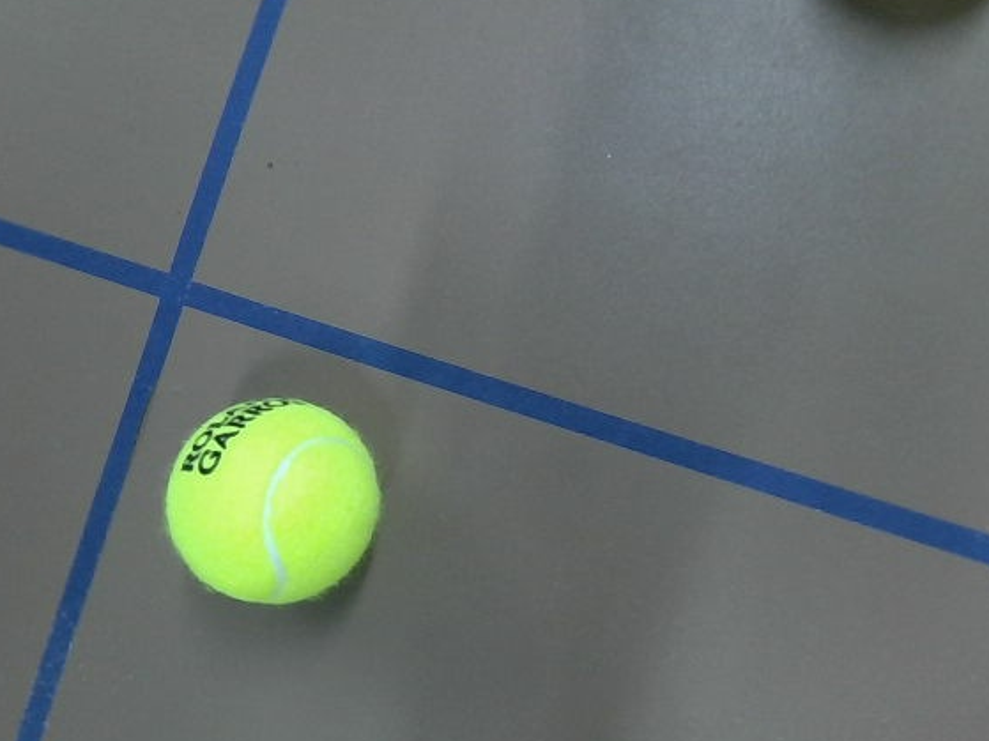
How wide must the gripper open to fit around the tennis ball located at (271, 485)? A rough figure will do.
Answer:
Approximately 7 cm.
